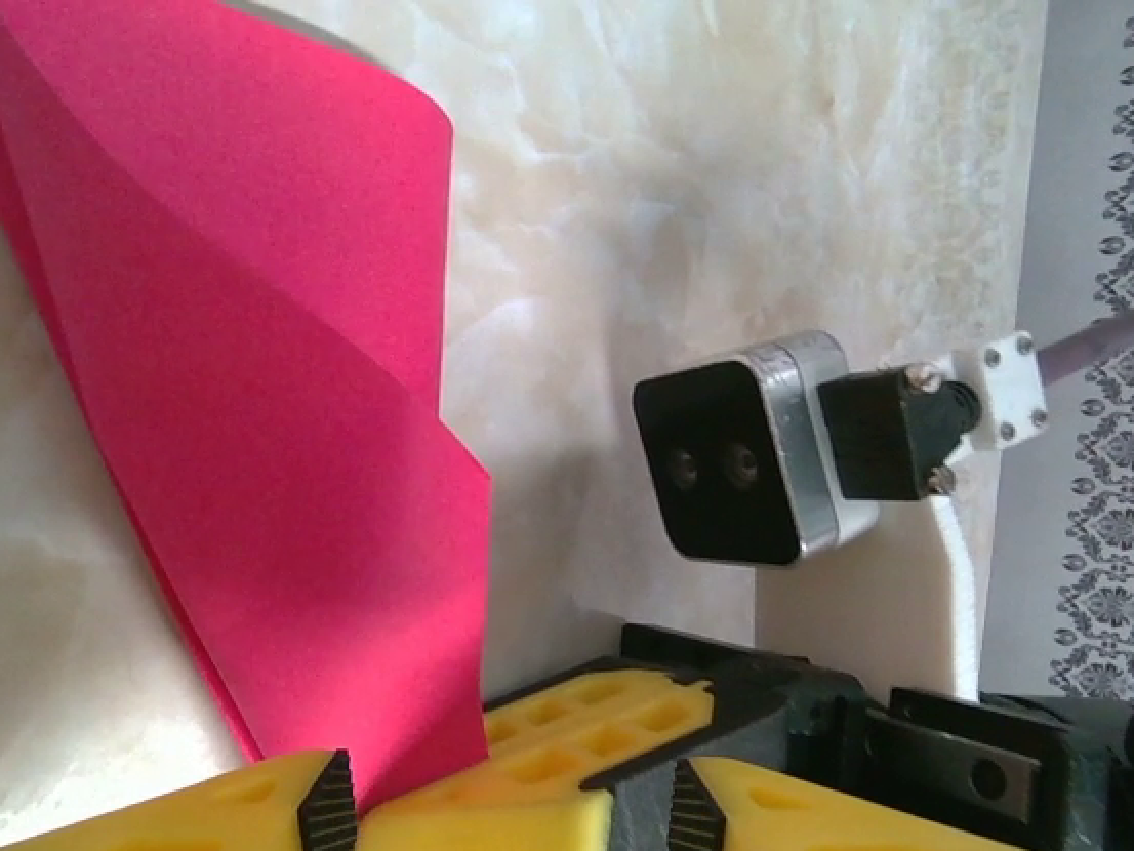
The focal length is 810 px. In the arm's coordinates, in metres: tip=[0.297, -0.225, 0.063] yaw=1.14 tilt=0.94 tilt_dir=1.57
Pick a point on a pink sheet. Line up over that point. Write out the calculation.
Pink sheet: at (218, 189)
Spot straight below the gripper: (298, 709)
Gap right in the image ≈ -0.008 m
Gap up in the image ≈ 0.073 m
Image right, in the arm's axes = (cos(yaw), sin(yaw)) = (cos(1.14), sin(1.14)) = (0.418, 0.909)
Image up, in the arm's axes = (-sin(yaw), cos(yaw)) = (-0.909, 0.418)
Move = gap right * image right + gap up * image up = -0.008 * (0.418, 0.909) + 0.073 * (-0.909, 0.418) = (-0.070, 0.023) m
New position = tip + move = (0.297, -0.225) + (-0.070, 0.023) = (0.227, -0.202) m
Length of the move = sqrt((-0.070)^2 + 0.023^2) = 0.074 m
Lined up to begin with (within 0.02 m)? 0.074 >= 0.02, so no
